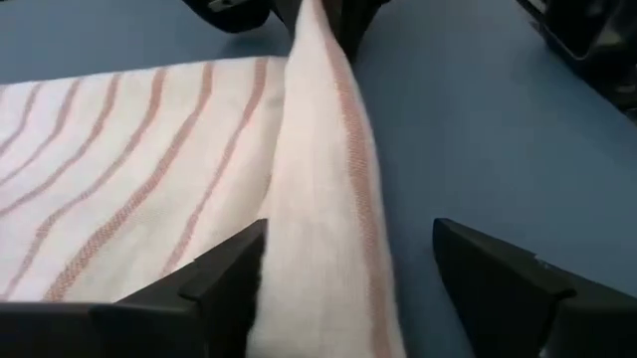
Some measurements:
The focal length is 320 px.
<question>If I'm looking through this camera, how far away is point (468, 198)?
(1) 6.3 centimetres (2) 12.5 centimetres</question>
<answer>2</answer>
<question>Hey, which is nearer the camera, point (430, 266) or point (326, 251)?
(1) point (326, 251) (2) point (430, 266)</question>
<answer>1</answer>
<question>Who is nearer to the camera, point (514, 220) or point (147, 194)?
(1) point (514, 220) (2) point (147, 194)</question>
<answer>1</answer>
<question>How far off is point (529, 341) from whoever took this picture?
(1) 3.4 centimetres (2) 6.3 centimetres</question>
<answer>2</answer>
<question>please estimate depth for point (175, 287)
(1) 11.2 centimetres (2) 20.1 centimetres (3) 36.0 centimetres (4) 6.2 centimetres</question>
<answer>4</answer>
